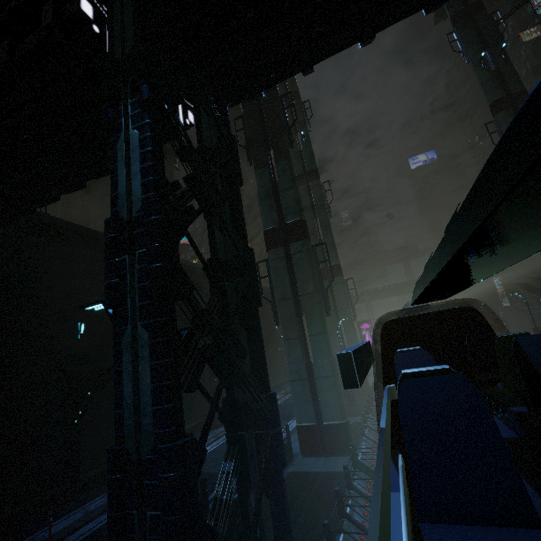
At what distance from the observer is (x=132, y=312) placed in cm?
368

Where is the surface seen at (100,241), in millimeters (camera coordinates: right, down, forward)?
(-11282, -1926, 18738)

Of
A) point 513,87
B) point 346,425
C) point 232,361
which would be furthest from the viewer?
point 513,87

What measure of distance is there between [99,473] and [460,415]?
18047 millimetres

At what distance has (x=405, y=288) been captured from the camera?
52.2 meters

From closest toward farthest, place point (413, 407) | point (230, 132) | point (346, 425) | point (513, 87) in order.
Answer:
point (413, 407), point (230, 132), point (346, 425), point (513, 87)

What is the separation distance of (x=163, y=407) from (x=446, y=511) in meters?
2.80

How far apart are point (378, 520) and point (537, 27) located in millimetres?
77037

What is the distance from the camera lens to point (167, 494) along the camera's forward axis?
2932 millimetres

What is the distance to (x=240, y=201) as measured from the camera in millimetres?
6607

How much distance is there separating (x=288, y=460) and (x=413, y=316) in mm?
8703

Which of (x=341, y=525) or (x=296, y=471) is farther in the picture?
(x=296, y=471)

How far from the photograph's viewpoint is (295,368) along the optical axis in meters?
12.4

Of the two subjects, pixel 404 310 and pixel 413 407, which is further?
pixel 404 310

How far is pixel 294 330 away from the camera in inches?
504

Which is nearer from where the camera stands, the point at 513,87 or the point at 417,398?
the point at 417,398

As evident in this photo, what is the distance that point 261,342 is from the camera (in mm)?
5754

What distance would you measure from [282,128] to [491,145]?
92.8 meters

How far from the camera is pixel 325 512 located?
773cm

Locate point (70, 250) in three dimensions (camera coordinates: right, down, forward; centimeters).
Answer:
(-1147, -116, 1619)

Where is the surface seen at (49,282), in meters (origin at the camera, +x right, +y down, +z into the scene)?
(-11.55, 0.61, 14.72)

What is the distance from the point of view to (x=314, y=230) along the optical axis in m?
24.5

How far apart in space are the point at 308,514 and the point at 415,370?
8.31 m
